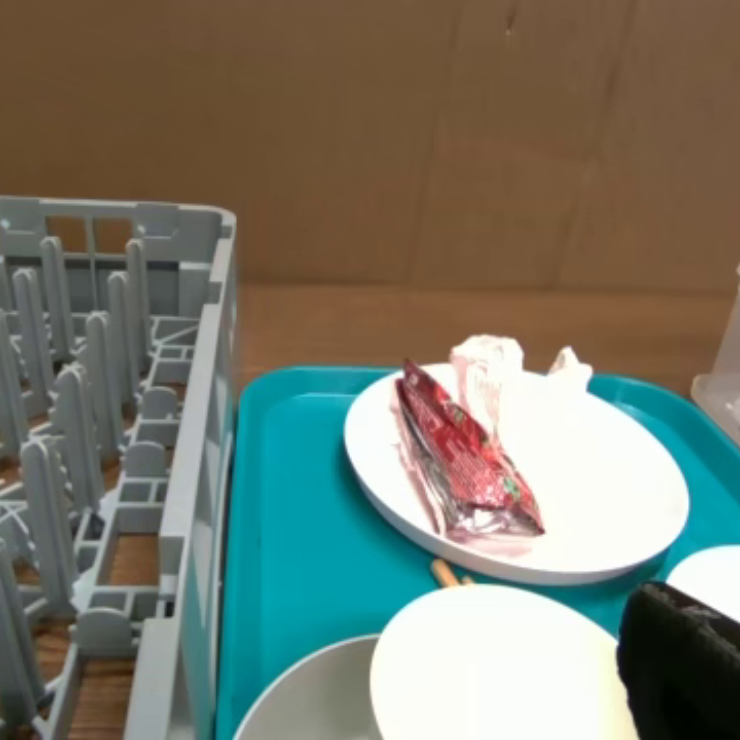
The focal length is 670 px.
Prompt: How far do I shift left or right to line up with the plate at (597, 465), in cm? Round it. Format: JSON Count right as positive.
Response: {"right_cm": 18}

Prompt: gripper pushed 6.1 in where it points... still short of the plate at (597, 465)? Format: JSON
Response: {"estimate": true}

